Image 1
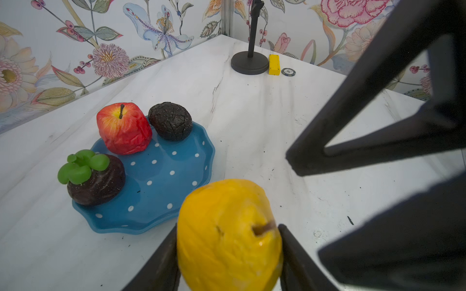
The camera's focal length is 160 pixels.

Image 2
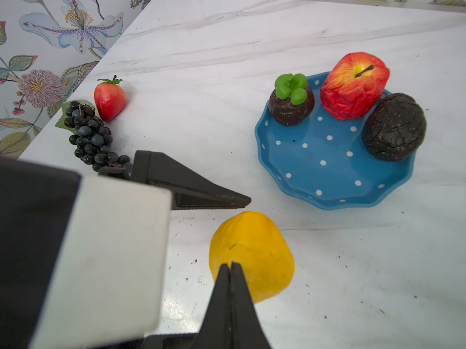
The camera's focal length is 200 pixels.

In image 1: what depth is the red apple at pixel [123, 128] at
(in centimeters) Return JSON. {"answer_cm": 22}
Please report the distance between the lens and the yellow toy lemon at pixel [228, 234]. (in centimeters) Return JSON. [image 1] {"answer_cm": 6}
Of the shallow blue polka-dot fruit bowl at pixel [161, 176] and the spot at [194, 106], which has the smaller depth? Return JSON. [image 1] {"answer": "shallow blue polka-dot fruit bowl at pixel [161, 176]"}
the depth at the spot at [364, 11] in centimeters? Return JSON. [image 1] {"answer_cm": 44}
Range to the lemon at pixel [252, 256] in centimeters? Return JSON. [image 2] {"answer_cm": 11}
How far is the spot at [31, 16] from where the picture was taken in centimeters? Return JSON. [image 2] {"answer_cm": 40}
